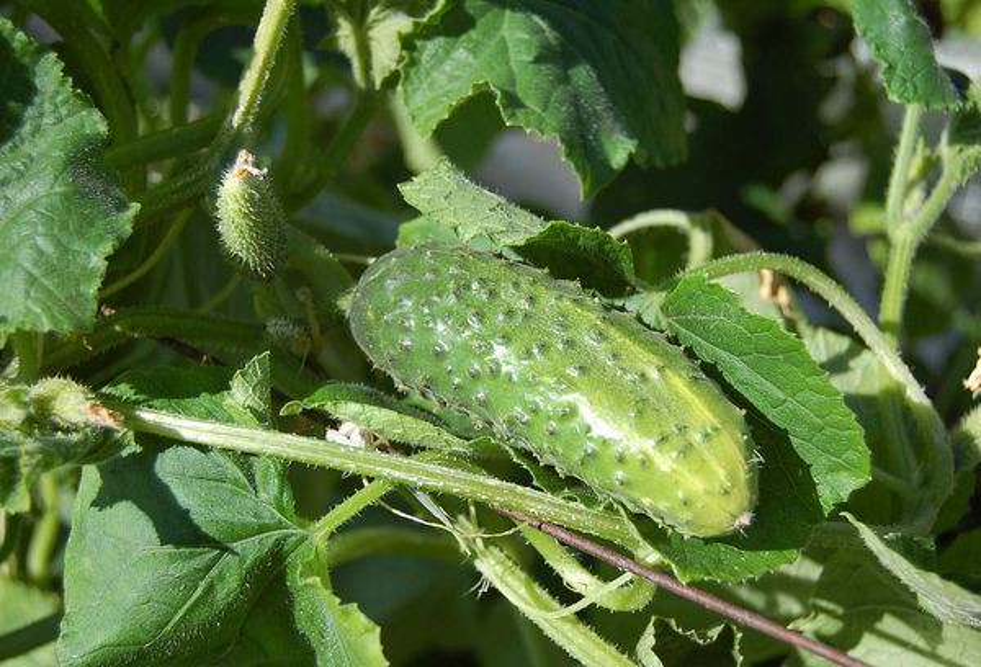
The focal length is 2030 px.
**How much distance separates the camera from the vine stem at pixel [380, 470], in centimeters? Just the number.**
46.6

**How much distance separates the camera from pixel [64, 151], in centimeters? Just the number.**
46.7

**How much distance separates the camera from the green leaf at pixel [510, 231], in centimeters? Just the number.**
49.3

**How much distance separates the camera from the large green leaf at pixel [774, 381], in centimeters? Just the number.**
47.5

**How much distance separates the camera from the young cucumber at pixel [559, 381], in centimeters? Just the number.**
46.0

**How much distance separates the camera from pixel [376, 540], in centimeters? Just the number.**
58.0

